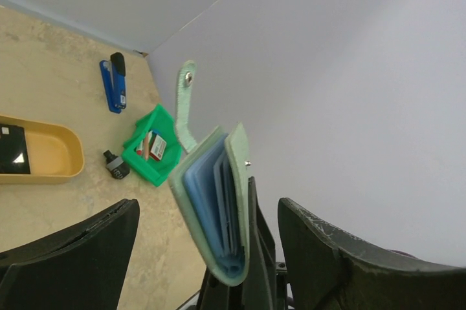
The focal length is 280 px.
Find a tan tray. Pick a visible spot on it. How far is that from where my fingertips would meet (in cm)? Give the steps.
Where the fingertips would meet: at (206, 204), depth ≈ 14.8 cm
Tan tray: at (54, 146), depth ≈ 51.8 cm
Forward = object depth - fingertip depth = 51.8 - 14.8 = 37.0 cm
Right of the fingertips ≈ -30.5 cm
Down from the fingertips ≈ -4.5 cm
Straight-line distance = sqrt(forward^2 + right^2 + down^2) = sqrt(37.0^2 + (-30.5)^2 + (-4.5)^2) = 48.2 cm
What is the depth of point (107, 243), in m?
0.105
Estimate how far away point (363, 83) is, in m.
0.649
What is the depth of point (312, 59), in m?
0.697
